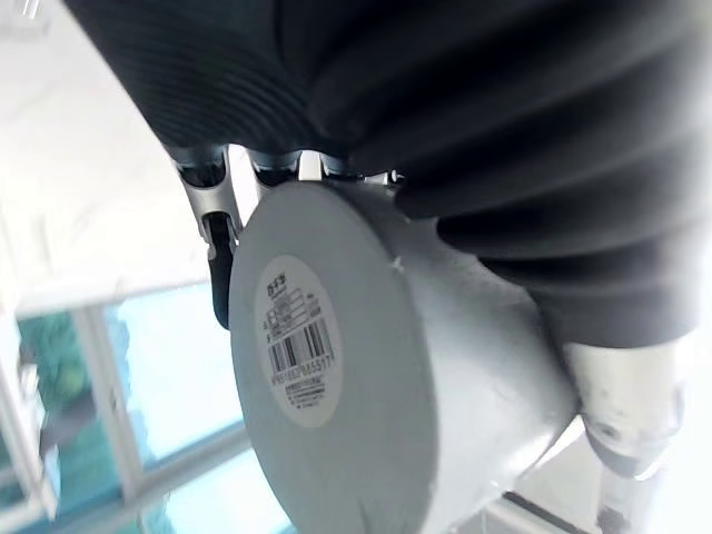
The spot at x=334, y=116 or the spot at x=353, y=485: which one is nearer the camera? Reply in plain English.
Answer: The spot at x=334, y=116, it seems.
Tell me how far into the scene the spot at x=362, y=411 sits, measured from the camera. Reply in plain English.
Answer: Looks like 0.078 metres.
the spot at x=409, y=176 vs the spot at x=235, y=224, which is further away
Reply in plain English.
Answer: I'd go with the spot at x=235, y=224.
